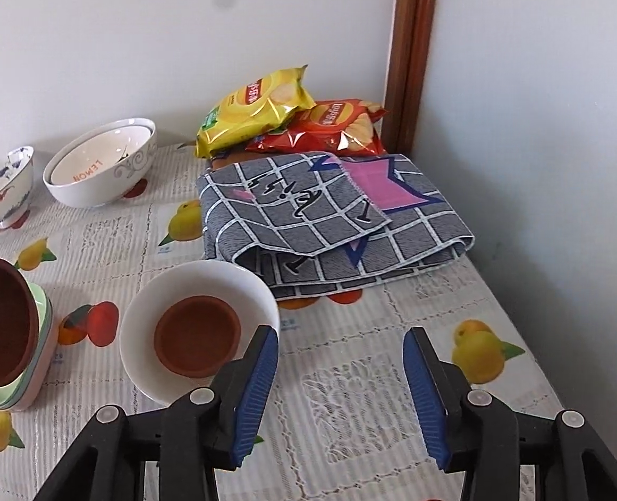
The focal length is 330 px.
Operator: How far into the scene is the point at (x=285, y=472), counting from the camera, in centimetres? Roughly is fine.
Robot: 20 centimetres from the camera.
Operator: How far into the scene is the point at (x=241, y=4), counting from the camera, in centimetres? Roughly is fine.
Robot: 42 centimetres from the camera.
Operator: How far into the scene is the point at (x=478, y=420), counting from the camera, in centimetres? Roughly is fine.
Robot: 6 centimetres from the camera.
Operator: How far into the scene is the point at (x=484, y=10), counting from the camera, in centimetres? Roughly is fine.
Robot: 32 centimetres from the camera.
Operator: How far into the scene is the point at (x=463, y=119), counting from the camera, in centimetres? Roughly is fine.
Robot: 45 centimetres from the camera.
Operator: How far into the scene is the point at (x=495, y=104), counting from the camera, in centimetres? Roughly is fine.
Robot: 38 centimetres from the camera.
